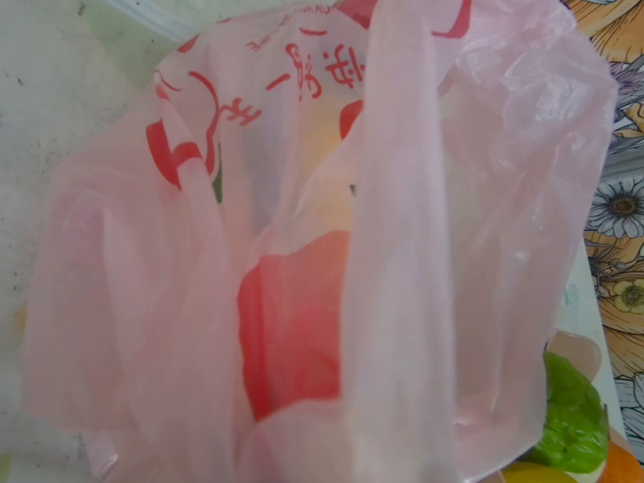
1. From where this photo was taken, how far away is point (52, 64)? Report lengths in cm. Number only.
13.1
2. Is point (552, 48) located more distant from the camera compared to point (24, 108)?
Yes.
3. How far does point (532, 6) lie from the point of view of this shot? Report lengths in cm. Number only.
20.0
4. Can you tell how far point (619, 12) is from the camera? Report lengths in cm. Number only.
50.5
